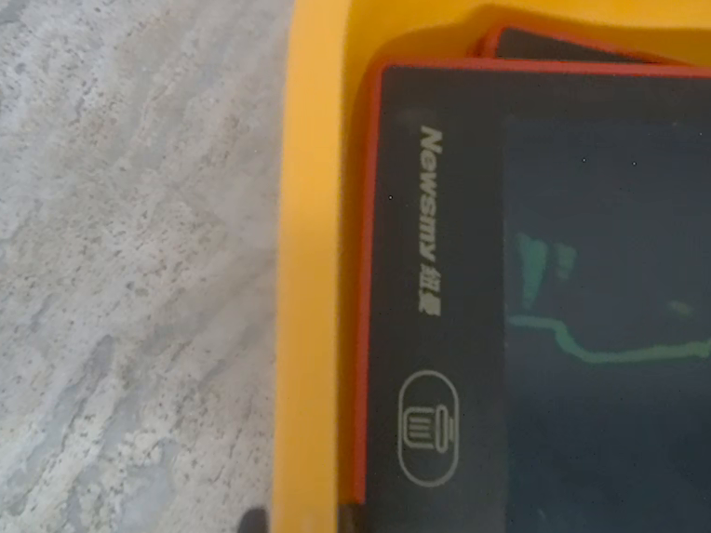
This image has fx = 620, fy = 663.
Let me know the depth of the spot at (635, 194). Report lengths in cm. That's 13.8cm.
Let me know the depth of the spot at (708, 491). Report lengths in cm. That's 14.1cm.
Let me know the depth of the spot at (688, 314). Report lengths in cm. That's 13.8cm.
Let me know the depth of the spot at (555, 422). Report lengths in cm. That's 14.2cm.
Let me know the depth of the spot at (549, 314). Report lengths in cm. That's 14.0cm.
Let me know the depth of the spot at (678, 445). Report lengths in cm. That's 14.0cm.
